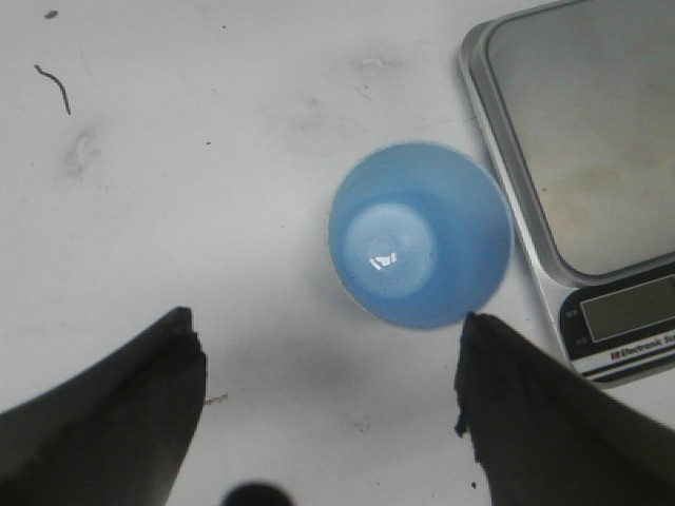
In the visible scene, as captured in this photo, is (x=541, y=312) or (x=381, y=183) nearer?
(x=381, y=183)

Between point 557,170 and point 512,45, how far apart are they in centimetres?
6.9

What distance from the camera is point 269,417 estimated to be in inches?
10.60

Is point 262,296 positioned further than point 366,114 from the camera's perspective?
No

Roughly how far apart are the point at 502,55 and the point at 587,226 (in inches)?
3.81

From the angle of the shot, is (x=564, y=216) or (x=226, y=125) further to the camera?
(x=226, y=125)

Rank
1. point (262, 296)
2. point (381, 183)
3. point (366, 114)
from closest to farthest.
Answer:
point (381, 183) < point (262, 296) < point (366, 114)

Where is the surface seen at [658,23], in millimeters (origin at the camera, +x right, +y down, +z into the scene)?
(168, -108, 273)

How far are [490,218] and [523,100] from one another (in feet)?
0.269

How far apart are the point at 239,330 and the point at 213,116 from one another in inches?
4.73

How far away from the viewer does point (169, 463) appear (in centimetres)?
9.5

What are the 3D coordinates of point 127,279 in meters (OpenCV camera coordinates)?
(-0.112, 0.027, 0.275)

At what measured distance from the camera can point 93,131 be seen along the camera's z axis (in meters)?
0.287

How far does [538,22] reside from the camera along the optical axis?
0.887 ft

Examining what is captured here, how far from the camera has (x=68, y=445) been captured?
6.7 cm

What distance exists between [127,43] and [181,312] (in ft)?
0.792

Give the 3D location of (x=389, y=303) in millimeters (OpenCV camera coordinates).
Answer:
(28, 40, 277)

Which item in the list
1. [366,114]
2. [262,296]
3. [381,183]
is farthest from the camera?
[366,114]

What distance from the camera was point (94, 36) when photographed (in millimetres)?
296

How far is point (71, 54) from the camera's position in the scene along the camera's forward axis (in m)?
0.293

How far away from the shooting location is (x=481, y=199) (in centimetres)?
22.0

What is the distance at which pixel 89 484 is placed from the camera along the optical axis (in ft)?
0.234

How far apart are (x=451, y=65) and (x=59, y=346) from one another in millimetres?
265
